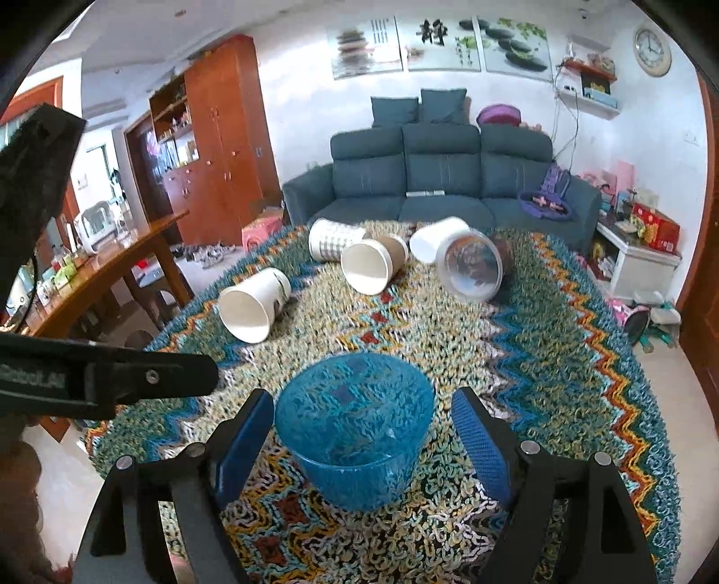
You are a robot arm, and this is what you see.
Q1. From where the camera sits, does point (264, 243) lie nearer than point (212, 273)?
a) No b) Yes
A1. b

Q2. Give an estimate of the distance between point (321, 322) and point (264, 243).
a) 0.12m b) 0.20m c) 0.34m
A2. c

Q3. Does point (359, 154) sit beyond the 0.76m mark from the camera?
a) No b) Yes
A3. b

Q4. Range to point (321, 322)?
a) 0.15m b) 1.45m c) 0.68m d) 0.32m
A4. d

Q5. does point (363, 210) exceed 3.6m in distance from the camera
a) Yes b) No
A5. b

